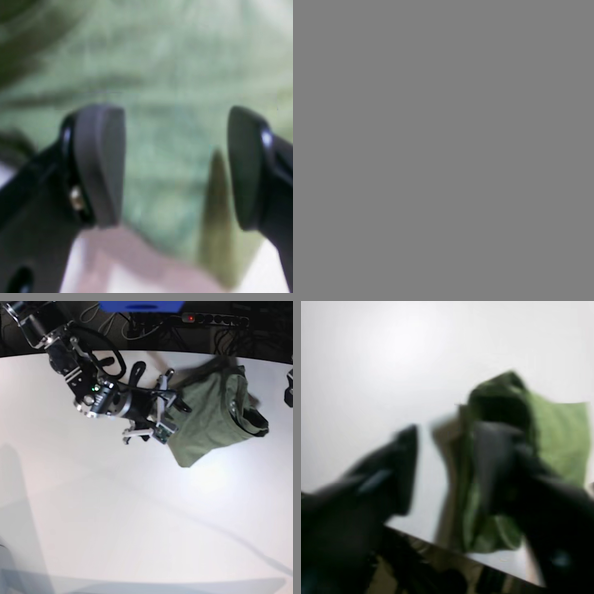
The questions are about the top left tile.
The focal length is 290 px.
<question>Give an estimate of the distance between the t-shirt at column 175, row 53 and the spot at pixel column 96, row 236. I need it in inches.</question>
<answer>Just about 4.7in.</answer>
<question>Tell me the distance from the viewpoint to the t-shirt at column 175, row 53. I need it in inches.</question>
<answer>7.0in, roughly.</answer>
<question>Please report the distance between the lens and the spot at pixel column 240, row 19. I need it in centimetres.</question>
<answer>Roughly 17.2cm.</answer>
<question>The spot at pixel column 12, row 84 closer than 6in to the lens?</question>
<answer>No</answer>
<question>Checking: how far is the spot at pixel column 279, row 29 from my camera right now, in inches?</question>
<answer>It's roughly 6.5in from the lens.</answer>
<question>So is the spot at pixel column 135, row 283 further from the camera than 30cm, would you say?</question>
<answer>No</answer>
